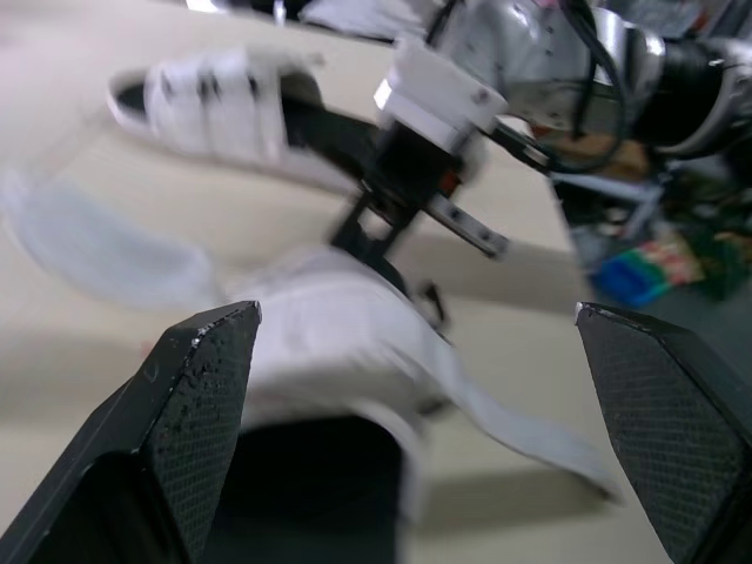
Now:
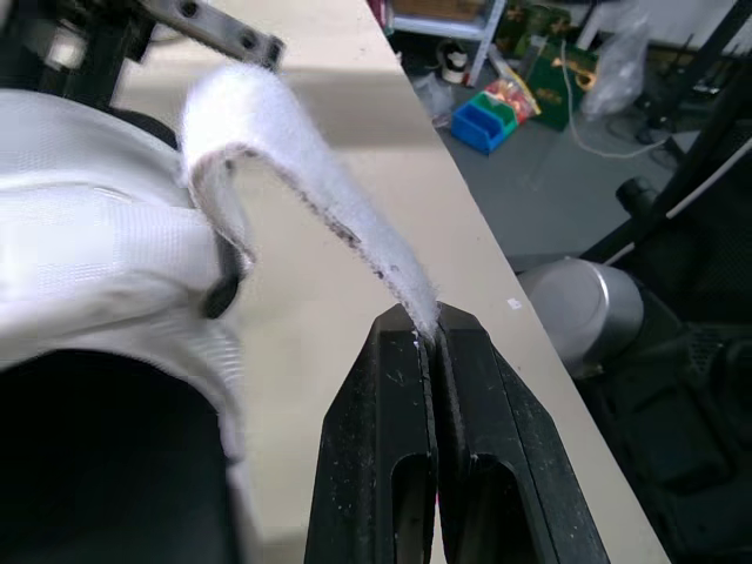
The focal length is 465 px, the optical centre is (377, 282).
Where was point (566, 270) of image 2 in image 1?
hidden
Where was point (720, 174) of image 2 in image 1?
out of view
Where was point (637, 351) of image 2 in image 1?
out of view
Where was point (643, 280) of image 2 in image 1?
out of view
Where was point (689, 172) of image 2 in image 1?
out of view
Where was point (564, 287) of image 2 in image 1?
hidden
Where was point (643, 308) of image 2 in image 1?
out of view
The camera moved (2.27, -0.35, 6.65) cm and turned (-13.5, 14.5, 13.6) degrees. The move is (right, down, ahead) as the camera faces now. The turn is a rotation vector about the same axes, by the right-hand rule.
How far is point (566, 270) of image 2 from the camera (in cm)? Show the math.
Same point in image 1: hidden, so can't triangulate
Depth ≈ 36.4 cm
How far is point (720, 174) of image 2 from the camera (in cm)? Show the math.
Same point in image 1: out of view, so can't triangulate
Depth ≈ 33.7 cm
